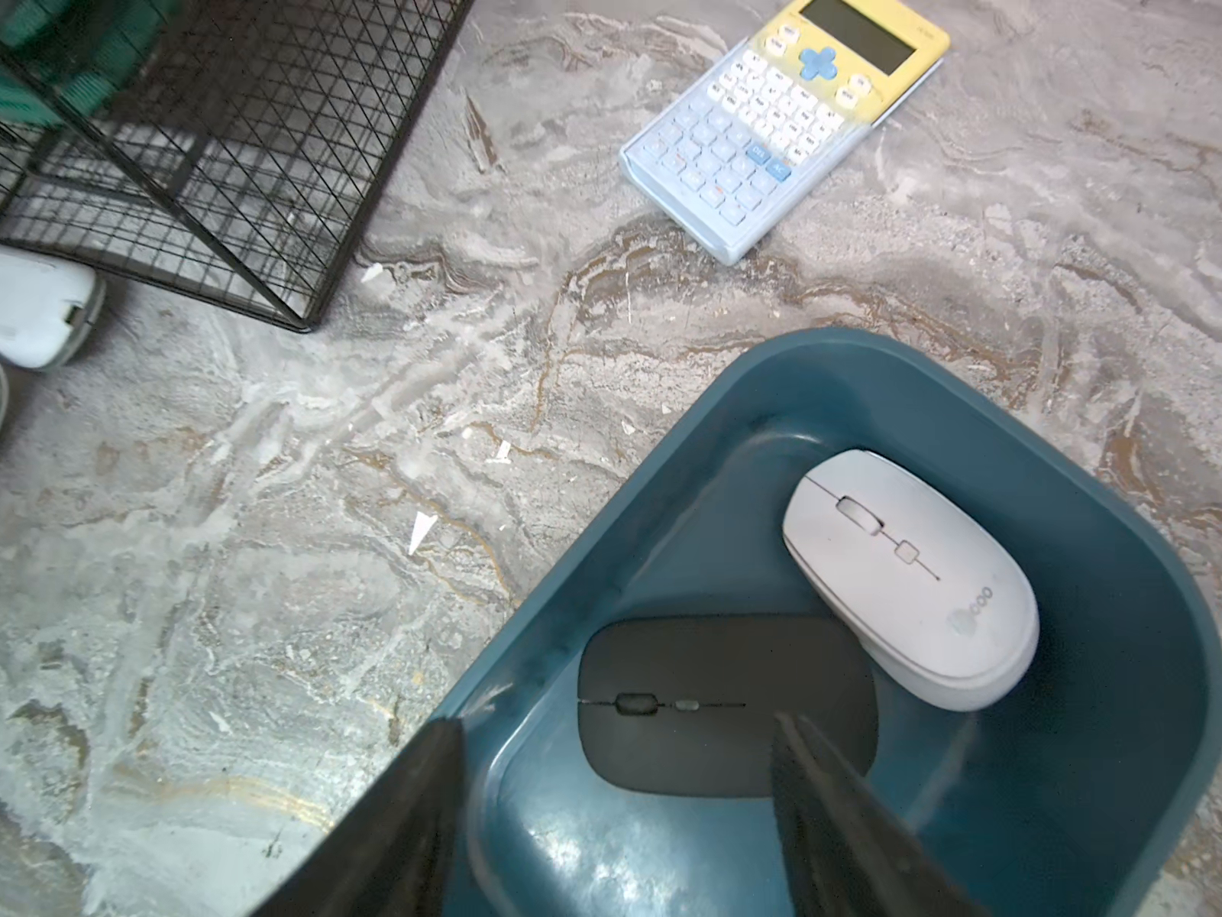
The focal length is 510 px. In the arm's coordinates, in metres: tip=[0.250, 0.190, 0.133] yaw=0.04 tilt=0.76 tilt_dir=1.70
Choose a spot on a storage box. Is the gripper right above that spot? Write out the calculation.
Storage box: at (1122, 510)
Where the gripper would land: (647, 683)
Offset right in the image ≈ 0.144 m
Offset up in the image ≈ 0.050 m
Image right, in the arm's axes = (cos(yaw), sin(yaw)) = (cos(0.04), sin(0.04)) = (0.999, 0.040)
Image up, in the arm's axes = (-sin(yaw), cos(yaw)) = (-0.040, 0.999)
Move = offset right * image right + offset up * image up = 0.144 * (0.999, 0.040) + 0.050 * (-0.040, 0.999) = (0.142, 0.056) m
Goal = tip + move = (0.250, 0.190) + (0.142, 0.056) = (0.392, 0.246) m
Length of the move = sqrt(0.142^2 + 0.056^2) = 0.153 m
Lined up (within 0.02 m)? 0.153 >= 0.02, so no
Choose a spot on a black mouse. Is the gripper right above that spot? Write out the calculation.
Black mouse: at (709, 697)
Where the gripper would land: (647, 683)
Offset right in the image ≈ 0.022 m
Offset up in the image ≈ -0.004 m
Image right, in the arm's axes = (cos(yaw), sin(yaw)) = (cos(0.04), sin(0.04)) = (0.999, 0.040)
Image up, in the arm's axes = (-sin(yaw), cos(yaw)) = (-0.040, 0.999)
Move = offset right * image right + offset up * image up = 0.022 * (0.999, 0.040) + (-0.004) * (-0.040, 0.999) = (0.022, -0.003) m
Goal = tip + move = (0.250, 0.190) + (0.022, -0.003) = (0.272, 0.187) m
Length of the move = sqrt(0.022^2 + (-0.003)^2) = 0.022 m
Lined up (within 0.02 m)? 0.022 >= 0.02, so no
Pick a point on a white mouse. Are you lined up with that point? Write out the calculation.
White mouse: at (908, 578)
Where the gripper would land: (647, 683)
Offset right in the image ≈ 0.095 m
Offset up in the image ≈ 0.034 m
Image right, in the arm's axes = (cos(yaw), sin(yaw)) = (cos(0.04), sin(0.04)) = (0.999, 0.040)
Image up, in the arm's axes = (-sin(yaw), cos(yaw)) = (-0.040, 0.999)
Move = offset right * image right + offset up * image up = 0.095 * (0.999, 0.040) + 0.034 * (-0.040, 0.999) = (0.094, 0.038) m
Goal = tip + move = (0.250, 0.190) + (0.094, 0.038) = (0.344, 0.228) m
Length of the move = sqrt(0.094^2 + 0.038^2) = 0.101 m
Lined up (within 0.02 m)? 0.101 >= 0.02, so no
